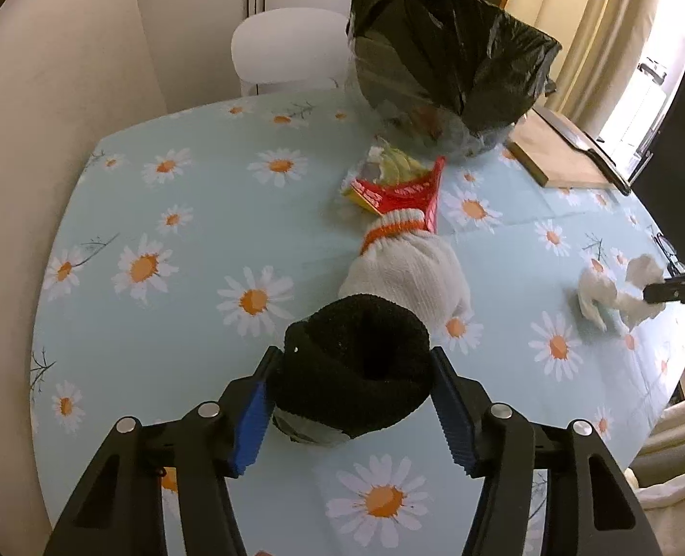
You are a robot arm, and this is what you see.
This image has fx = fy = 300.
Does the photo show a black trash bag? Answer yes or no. Yes.
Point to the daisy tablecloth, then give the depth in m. x=161, y=215, 0.231m
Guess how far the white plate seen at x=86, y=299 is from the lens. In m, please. I can't spot any white plate.
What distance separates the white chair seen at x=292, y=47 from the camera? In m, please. 0.726m.
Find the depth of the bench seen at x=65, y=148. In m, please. I don't see the bench anywhere in the frame.
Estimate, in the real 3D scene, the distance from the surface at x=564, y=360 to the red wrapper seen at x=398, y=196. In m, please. 0.203m.
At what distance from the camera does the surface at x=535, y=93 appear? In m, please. 0.199m.
